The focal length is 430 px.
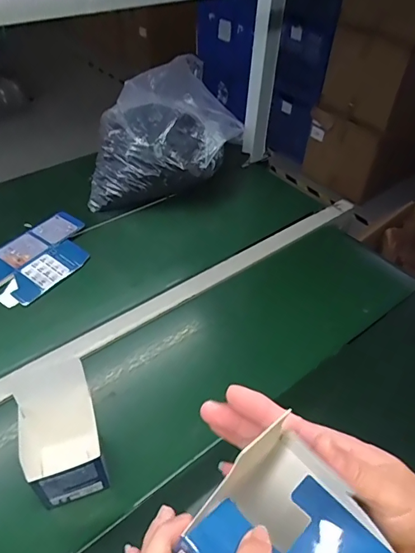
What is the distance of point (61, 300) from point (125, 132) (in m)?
0.395

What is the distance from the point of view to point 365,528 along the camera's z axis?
232 millimetres

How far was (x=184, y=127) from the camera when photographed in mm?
961

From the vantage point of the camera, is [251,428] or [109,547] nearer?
[251,428]

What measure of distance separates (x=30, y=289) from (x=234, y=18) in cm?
177.0

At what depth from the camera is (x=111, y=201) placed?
3.088 ft

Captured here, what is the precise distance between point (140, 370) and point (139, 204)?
1.322 feet

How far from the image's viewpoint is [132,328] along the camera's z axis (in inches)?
28.95

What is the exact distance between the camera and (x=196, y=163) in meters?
0.928

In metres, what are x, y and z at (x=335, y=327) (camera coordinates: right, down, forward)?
(0.239, 0.094, 0.800)

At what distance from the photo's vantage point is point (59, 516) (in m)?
0.590

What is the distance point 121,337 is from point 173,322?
0.314ft

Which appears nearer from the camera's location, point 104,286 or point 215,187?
point 104,286

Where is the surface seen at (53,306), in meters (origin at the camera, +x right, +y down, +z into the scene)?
(-0.279, 0.054, 0.781)

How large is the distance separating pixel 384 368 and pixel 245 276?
0.979ft

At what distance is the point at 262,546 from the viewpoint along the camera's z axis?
21.2 centimetres

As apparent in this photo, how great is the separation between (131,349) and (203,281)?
0.632ft

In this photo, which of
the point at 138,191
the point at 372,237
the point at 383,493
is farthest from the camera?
the point at 372,237

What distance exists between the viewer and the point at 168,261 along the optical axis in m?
0.949

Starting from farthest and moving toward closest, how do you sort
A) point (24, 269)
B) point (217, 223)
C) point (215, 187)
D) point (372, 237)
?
point (372, 237), point (215, 187), point (217, 223), point (24, 269)

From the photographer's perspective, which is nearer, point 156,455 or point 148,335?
point 156,455

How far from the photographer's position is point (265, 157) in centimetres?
113.1

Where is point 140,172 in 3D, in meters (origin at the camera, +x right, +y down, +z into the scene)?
(-0.144, -0.223, 0.919)
